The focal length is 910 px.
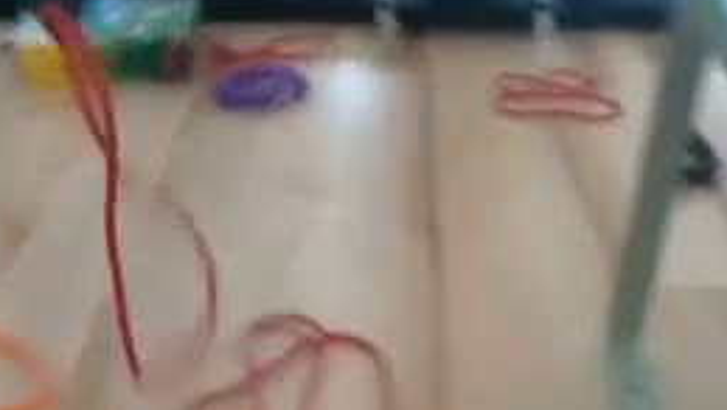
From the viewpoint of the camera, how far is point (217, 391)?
12.95 inches

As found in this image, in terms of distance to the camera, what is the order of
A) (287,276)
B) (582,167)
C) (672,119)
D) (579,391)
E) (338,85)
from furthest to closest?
(338,85)
(582,167)
(287,276)
(579,391)
(672,119)

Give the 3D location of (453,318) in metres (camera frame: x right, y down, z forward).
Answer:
(0.037, 0.046, 0.362)

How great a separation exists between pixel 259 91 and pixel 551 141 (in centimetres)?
17.4

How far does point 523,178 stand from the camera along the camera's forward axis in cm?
46.2

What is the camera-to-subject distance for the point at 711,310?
1.191 ft

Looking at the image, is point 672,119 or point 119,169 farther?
point 119,169

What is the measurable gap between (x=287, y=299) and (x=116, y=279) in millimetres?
70

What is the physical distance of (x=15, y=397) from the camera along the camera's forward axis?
33.0 centimetres

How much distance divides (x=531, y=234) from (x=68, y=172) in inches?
9.13

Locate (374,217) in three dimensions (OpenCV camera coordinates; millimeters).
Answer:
(6, 7, 431)

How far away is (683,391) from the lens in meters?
0.321

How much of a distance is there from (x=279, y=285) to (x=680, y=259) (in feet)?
0.582

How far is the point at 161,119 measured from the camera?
523mm

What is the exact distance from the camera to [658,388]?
1.059ft

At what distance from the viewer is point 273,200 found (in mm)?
446

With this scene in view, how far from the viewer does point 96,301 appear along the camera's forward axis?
37.8 centimetres

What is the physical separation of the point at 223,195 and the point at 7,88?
0.187 meters

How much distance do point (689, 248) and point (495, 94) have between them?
0.602 feet

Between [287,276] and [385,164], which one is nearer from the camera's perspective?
[287,276]

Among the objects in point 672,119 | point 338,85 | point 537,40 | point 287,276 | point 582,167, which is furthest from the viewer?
point 537,40

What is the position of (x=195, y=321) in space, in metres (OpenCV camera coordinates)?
(-0.065, 0.046, 0.364)

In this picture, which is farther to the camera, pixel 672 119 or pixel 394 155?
pixel 394 155
